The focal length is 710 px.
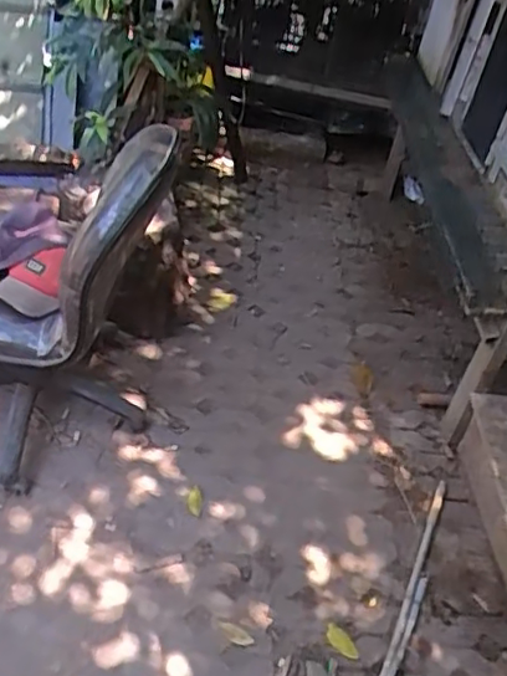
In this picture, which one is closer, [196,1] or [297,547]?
[297,547]

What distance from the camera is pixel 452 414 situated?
1.894 meters

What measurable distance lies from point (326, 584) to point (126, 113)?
1.494 m

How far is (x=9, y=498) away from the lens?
5.236 feet

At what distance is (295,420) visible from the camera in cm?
189.4

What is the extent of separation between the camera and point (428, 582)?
157.9 centimetres

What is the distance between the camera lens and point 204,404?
1.880 m

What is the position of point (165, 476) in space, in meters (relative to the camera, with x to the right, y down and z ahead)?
(-0.212, 0.335, 1.711)

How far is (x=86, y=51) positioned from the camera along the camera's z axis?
209.3cm

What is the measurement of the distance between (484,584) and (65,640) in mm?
901

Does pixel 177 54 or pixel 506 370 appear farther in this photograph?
pixel 506 370

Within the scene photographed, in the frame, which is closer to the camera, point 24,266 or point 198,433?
point 24,266

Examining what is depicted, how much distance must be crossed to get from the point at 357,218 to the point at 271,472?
123.8 centimetres

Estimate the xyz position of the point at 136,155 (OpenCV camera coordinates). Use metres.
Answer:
(-0.241, -0.373, 1.437)

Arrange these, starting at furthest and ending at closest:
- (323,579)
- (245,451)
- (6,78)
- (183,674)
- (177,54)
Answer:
(6,78)
(177,54)
(245,451)
(323,579)
(183,674)

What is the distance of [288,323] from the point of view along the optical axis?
2.175 metres

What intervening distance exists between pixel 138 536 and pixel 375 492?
57.6cm

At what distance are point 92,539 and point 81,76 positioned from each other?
1.369 m

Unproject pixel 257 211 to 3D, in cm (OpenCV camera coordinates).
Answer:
(1.5, -45.9, 256.9)

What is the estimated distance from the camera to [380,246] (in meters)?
2.529

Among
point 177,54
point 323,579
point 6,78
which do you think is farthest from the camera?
point 6,78

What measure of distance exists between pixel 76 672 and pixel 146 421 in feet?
2.000

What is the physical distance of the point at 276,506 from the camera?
168.3cm
